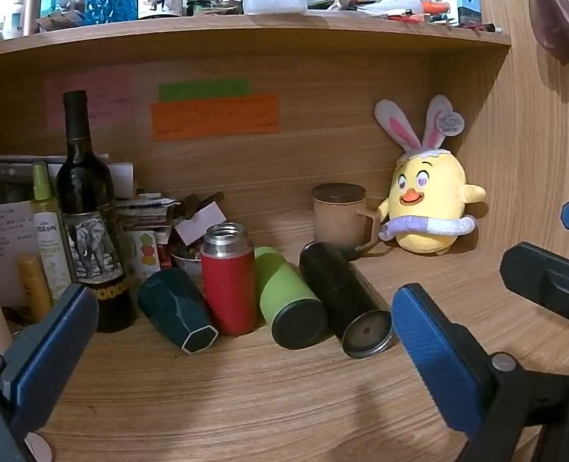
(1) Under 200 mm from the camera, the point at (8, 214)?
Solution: No
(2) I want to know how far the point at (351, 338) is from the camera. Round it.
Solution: Roughly 36 cm from the viewpoint.
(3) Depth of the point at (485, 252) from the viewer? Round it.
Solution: The depth is 56 cm.
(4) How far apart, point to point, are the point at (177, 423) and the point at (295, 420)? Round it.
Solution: Around 11 cm.
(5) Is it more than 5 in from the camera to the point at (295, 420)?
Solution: Yes
